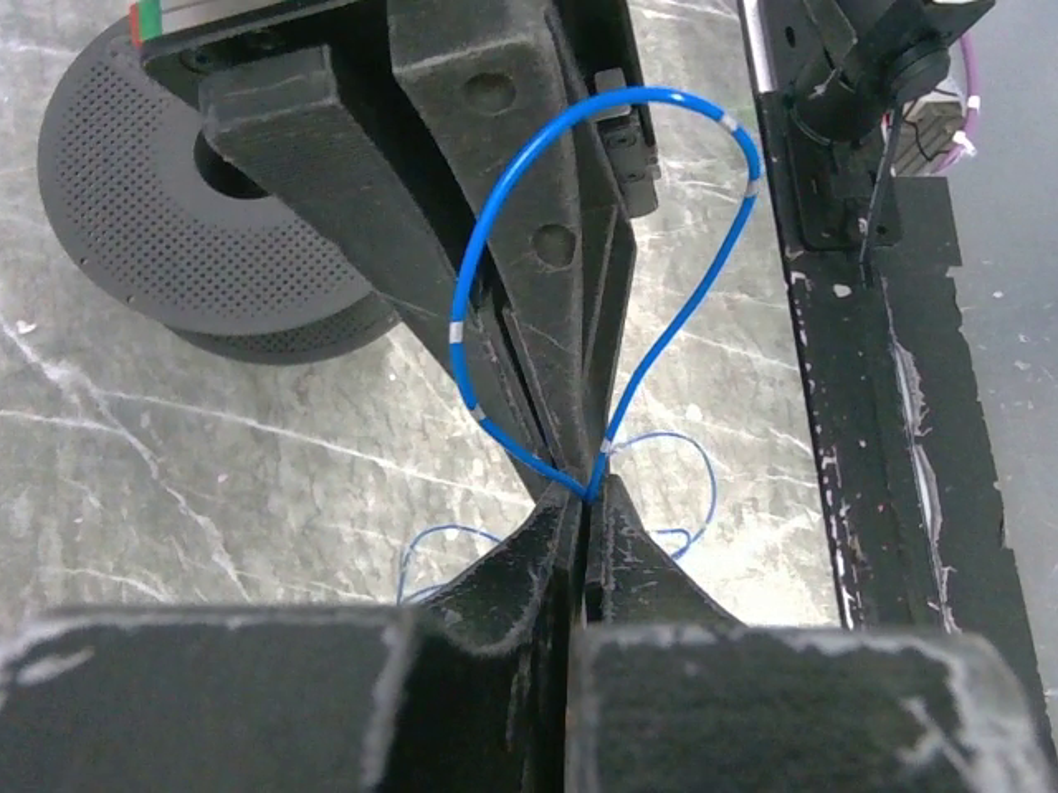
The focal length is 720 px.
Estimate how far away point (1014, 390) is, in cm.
47.1
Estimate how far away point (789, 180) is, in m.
0.48
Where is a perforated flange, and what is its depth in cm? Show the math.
Pixel: (194, 246)
Edges: (55, 93), (277, 333)
Apparent span = sqrt((277 - 55)**2 + (333 - 93)**2) = 327 px
Physical span ~ 17.2 cm
Distance = focal length * physical span / apparent span = 720 * 17.2 / 327 = 37.9 cm
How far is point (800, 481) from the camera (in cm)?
44.3
